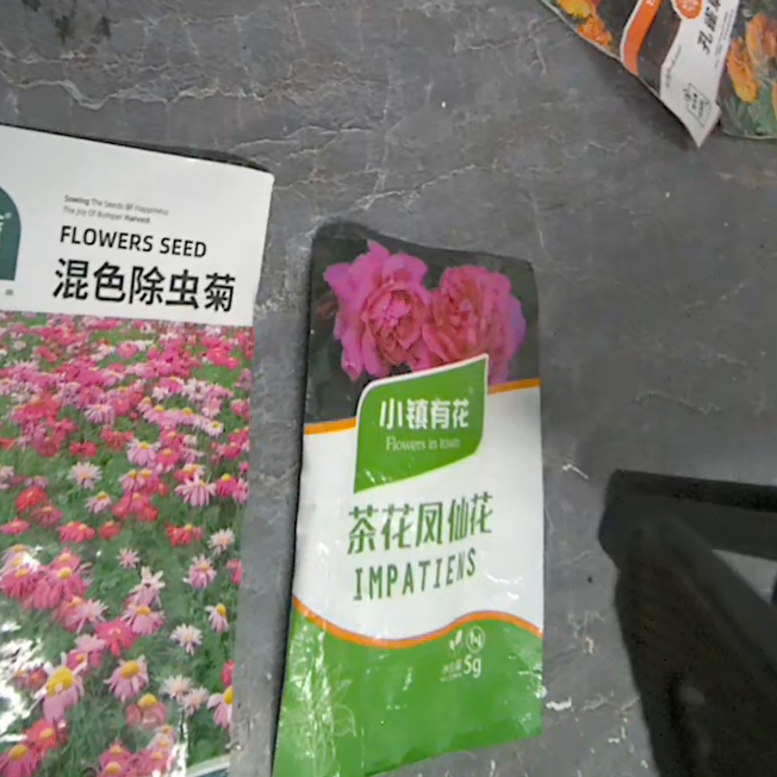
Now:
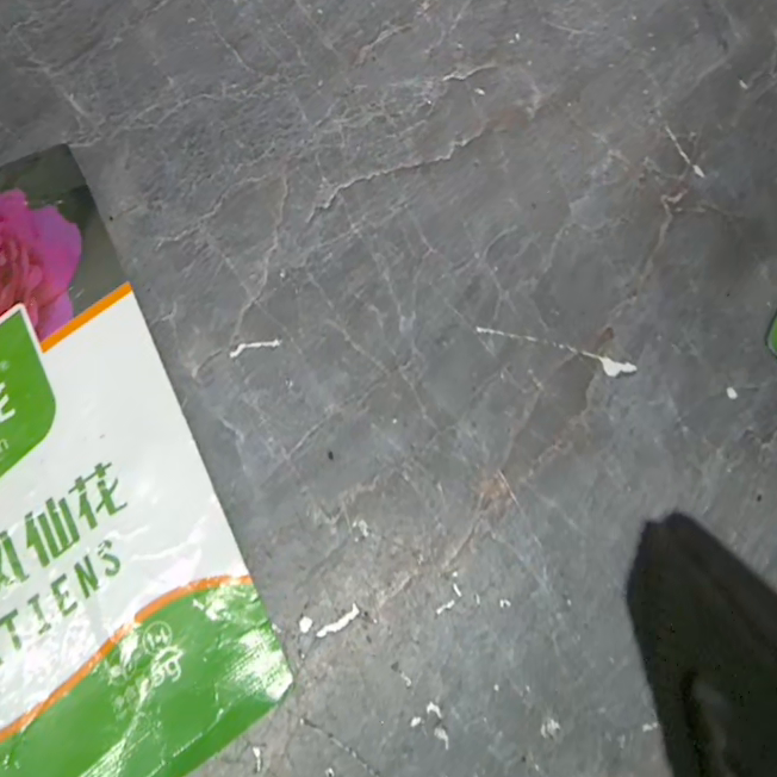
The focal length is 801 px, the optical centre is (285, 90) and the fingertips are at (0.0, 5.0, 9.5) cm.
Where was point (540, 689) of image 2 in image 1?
out of view
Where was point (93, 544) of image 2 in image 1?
[468, 546]
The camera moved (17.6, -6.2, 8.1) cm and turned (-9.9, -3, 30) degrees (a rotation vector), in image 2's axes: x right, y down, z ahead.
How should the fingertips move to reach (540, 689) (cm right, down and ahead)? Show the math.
In image 1: out of view, so can't triangulate
Depth ≈ 24.3 cm
Right of the camera ≈ 7.8 cm
Down from the camera ≈ 17.0 cm
From the fingertips = (right, down, depth) − fingertips = (7.8, 17.0, 24.3) − (0.0, 5.0, 9.5) = (7.8, 12.0, 14.8) cm
Between the fingers? no
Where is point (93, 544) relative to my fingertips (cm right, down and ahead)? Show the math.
In image 1: (468, 546)
Lens distortion: small
Without the rotation = (468, 546) rotated by (9.9, 3, -30) degrees = (658, 239)
Disparity in x = 658 − 93 = 565 px
Pixels from centre = 658 − 285 = 373 px
Depth = (focal length × move right − pixels from centre × move ahead) / disparity = (801 × 17.6 − 373 × 8.1) / 565 = (14097.6 − 3021.3) / 565 = 11076.3 / 565 = 19.6 cm
Right of the camera ≈ -4.7 cm
Down from the camera ≈ 10.4 cm
From the fingertips = (right, down, depth) − fingertips = (-4.7, 10.4, 19.6) − (0.0, 5.0, 9.5) = (-4.7, 5.4, 10.1) cm
Between the fingers? no
